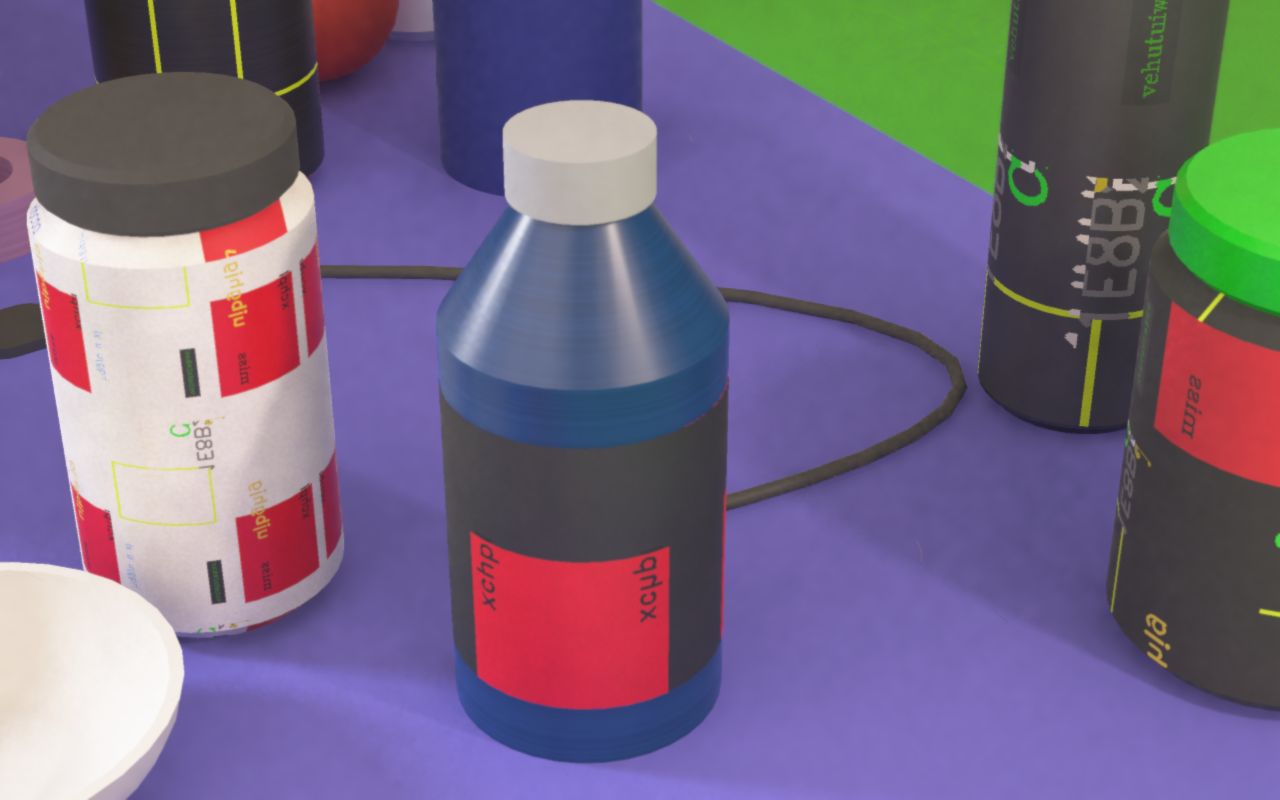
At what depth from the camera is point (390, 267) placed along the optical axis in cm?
65.2

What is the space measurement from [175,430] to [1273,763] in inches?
9.71

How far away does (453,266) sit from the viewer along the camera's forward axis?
2.170 feet

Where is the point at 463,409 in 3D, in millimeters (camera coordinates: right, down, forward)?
(-35, 2, 430)

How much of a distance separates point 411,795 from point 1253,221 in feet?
0.689

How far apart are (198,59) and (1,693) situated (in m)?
0.251

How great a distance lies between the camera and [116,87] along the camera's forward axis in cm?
47.5

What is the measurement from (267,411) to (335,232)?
0.218 m

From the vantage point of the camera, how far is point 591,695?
45.3 centimetres

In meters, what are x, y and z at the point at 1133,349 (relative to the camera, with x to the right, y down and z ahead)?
(0.128, -0.013, 0.561)

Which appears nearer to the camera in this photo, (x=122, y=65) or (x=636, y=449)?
(x=636, y=449)

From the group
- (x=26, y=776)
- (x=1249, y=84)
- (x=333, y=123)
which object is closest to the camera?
(x=26, y=776)

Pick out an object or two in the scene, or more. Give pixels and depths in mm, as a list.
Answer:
- jar (188, 345): 455 mm

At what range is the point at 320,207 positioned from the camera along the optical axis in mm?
697

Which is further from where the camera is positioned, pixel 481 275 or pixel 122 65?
pixel 122 65

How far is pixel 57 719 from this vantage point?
0.469 m

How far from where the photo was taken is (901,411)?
0.587 meters

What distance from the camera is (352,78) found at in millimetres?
790
